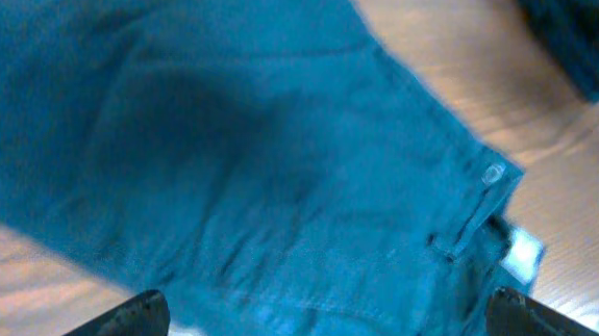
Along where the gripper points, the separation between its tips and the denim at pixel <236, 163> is 15.8 centimeters.
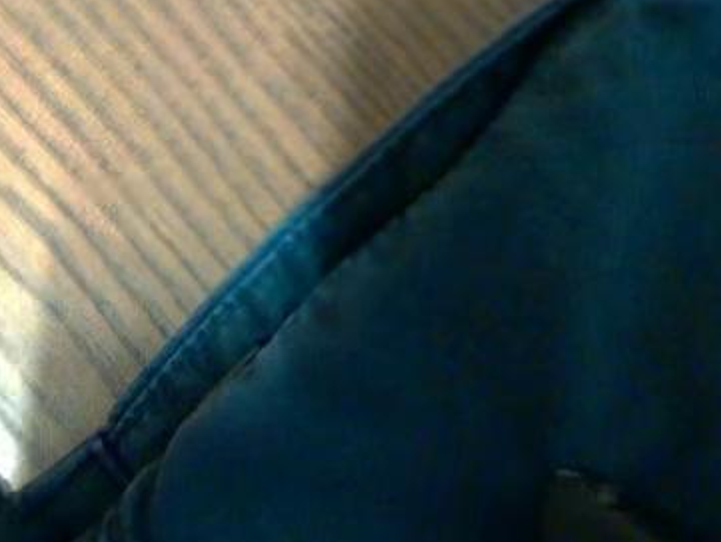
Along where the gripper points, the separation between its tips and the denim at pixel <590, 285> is 2.5 centimeters.
